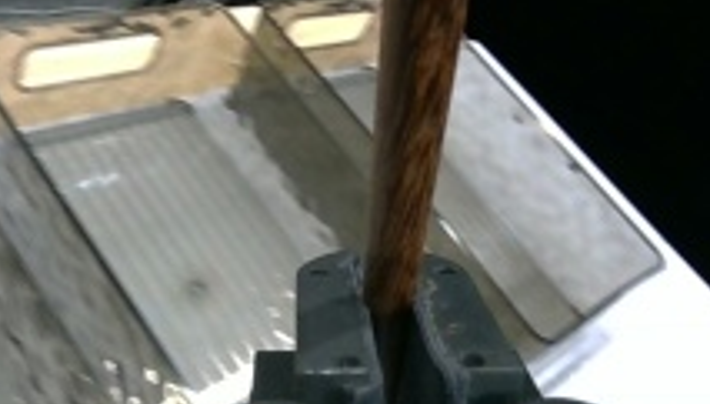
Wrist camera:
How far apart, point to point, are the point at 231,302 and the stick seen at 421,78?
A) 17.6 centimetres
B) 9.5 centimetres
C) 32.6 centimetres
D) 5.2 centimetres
C
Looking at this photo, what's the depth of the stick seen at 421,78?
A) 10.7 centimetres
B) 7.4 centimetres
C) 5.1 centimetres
B
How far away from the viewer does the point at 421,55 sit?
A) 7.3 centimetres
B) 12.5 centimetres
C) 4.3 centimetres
A
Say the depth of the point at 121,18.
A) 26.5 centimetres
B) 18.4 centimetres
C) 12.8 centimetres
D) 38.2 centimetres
D
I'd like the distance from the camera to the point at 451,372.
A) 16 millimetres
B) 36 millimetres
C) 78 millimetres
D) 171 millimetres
C
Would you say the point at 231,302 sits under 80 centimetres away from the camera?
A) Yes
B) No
A
